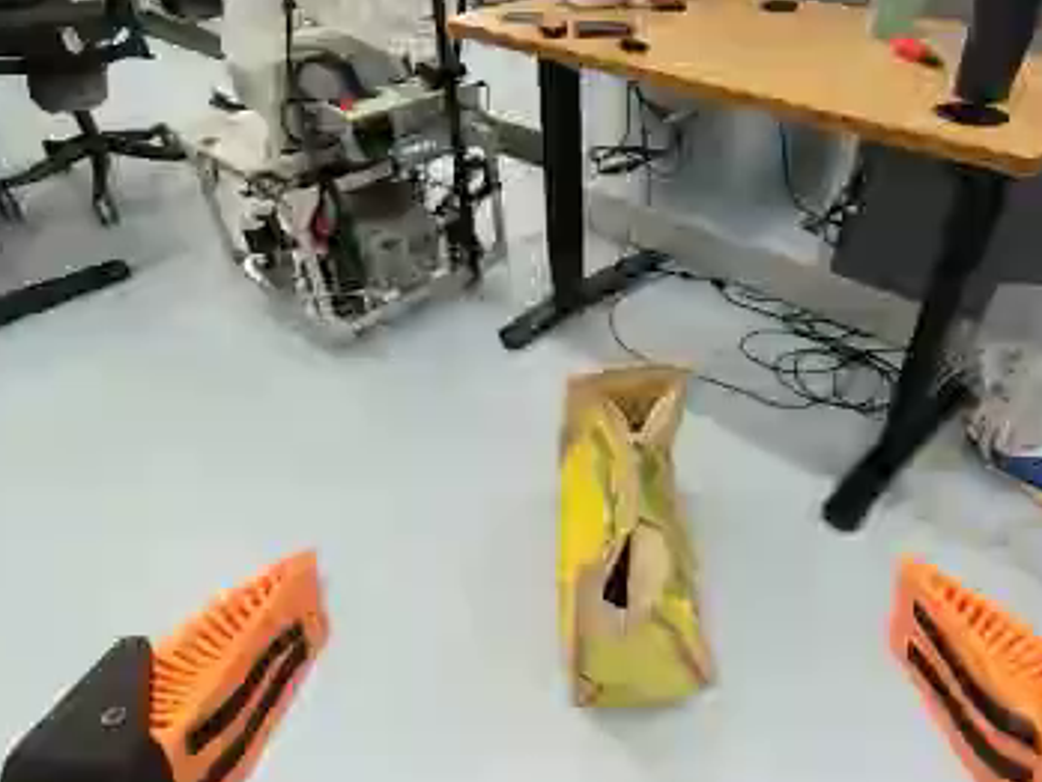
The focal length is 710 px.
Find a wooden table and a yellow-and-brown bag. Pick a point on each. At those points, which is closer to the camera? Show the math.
Wooden table: at (804, 58), depth ≈ 110.1 cm
Yellow-and-brown bag: at (640, 580), depth ≈ 90.0 cm
Comparison: 90.0 < 110.1
Closer: yellow-and-brown bag
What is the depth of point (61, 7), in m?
1.962
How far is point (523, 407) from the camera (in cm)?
155.8
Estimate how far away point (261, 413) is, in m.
1.542
